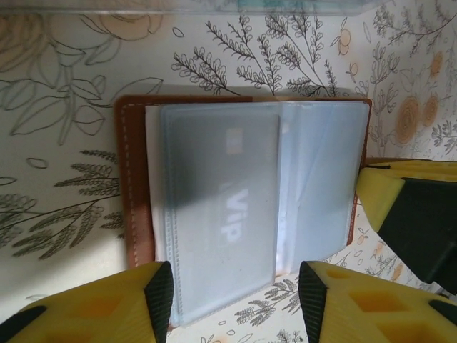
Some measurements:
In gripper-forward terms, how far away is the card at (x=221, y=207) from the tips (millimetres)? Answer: About 31mm, forward only.
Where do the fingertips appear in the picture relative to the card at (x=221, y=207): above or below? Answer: The fingertips appear below the card at (x=221, y=207) in the picture.
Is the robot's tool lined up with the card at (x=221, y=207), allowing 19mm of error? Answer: yes
